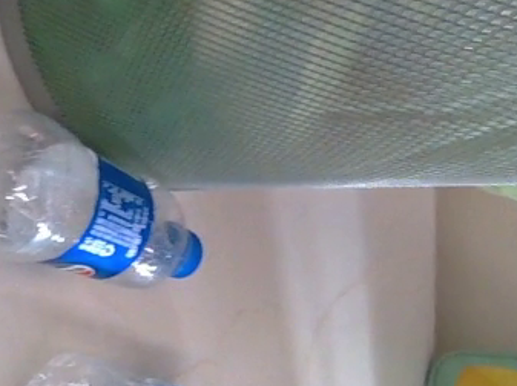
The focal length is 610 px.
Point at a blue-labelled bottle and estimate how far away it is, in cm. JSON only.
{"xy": [40, 198], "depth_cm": 23.5}
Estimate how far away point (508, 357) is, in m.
0.656
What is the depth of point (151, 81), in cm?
25.5
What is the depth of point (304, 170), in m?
0.258
